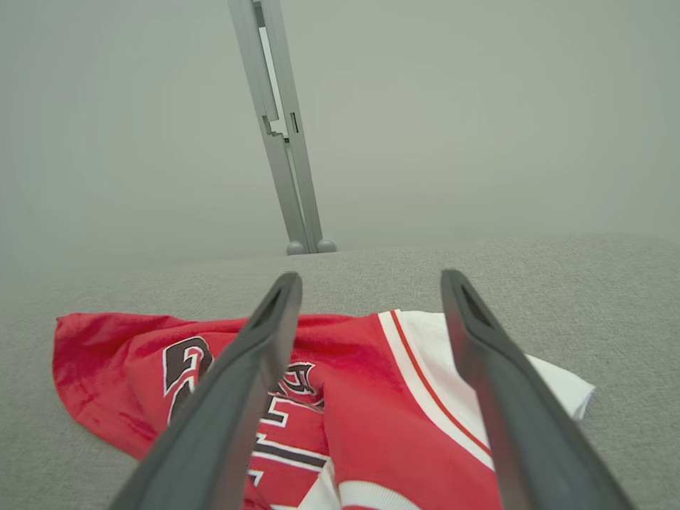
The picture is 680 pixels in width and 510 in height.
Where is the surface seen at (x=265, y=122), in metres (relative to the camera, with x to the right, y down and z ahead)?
(-0.135, -0.242, 0.650)

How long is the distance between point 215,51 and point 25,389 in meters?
0.55

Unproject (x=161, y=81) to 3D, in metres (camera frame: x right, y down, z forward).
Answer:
(-0.317, -0.308, 0.633)

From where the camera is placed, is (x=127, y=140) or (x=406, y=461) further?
(x=127, y=140)

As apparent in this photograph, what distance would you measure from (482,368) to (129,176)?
82.2 centimetres

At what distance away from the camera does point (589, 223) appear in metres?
0.67

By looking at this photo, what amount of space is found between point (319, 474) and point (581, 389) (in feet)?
0.52

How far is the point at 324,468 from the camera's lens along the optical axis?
0.17 m

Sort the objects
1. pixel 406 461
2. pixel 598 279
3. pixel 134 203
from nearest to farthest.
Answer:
1. pixel 406 461
2. pixel 598 279
3. pixel 134 203

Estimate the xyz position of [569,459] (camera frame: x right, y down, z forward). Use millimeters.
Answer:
(38, 34, 55)

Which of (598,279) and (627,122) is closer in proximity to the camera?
(598,279)

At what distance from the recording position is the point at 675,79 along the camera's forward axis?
1.748 feet

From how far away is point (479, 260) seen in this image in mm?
380

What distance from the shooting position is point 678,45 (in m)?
0.51

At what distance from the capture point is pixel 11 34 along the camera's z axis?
2.025ft

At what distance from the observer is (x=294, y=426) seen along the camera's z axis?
0.622ft

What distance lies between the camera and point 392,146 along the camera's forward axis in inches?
25.32

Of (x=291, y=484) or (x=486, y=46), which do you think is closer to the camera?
(x=291, y=484)

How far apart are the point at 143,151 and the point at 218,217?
187 millimetres

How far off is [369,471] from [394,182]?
578 mm

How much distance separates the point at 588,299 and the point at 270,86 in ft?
1.89

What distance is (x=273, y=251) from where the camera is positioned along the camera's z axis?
2.587ft

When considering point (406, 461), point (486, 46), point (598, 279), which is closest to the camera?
point (406, 461)
